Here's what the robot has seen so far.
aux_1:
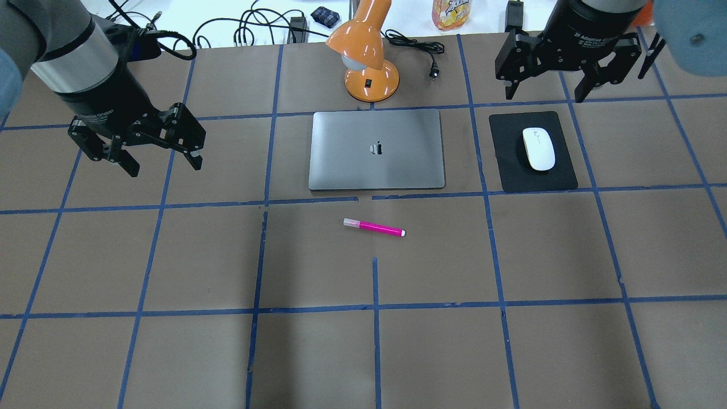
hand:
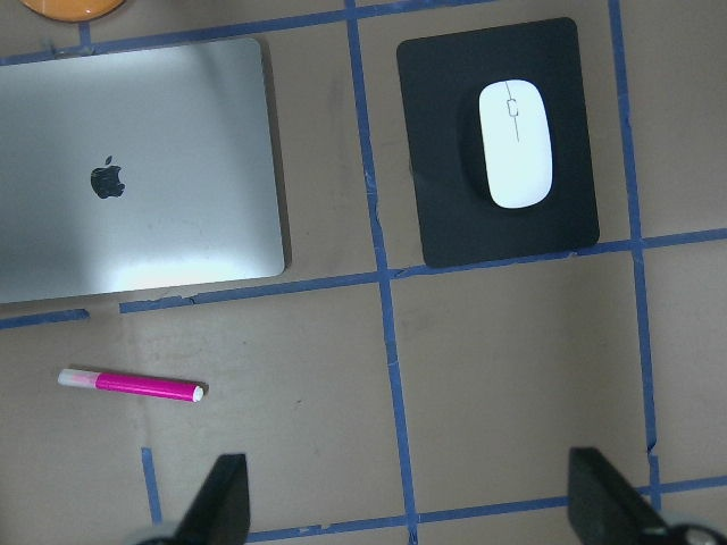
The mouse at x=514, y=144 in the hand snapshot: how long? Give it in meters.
Roughly 0.112 m at its longest.
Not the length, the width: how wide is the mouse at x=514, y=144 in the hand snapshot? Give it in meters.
Just about 0.059 m.
